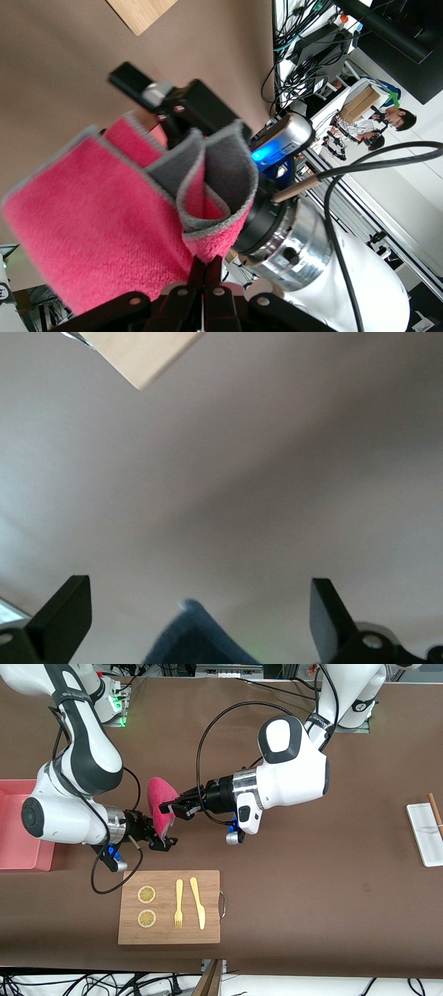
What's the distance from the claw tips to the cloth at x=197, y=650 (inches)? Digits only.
1.0
